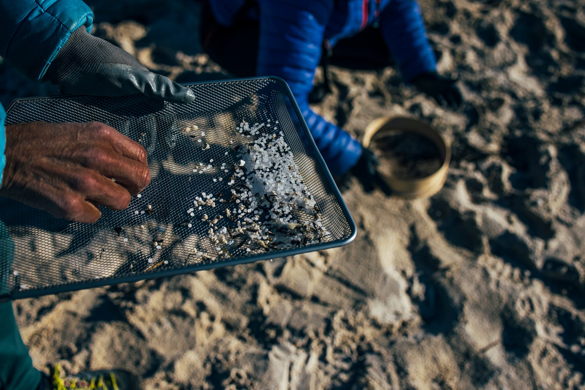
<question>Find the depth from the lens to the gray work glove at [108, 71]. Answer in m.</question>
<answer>The estimated depth of the gray work glove at [108, 71] from the camera is 0.475 meters.</answer>
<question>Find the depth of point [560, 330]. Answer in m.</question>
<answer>The estimated depth of point [560, 330] from the camera is 0.643 meters.</answer>
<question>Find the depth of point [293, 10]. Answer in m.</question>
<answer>The estimated depth of point [293, 10] from the camera is 0.627 meters.</answer>
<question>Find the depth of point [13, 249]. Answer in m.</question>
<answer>The estimated depth of point [13, 249] from the camera is 0.434 meters.</answer>
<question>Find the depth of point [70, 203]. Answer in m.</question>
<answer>The estimated depth of point [70, 203] from the camera is 0.411 meters.</answer>
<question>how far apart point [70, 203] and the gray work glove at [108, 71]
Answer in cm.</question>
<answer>The gray work glove at [108, 71] lies at a distance from point [70, 203] of about 14.5 centimeters.</answer>
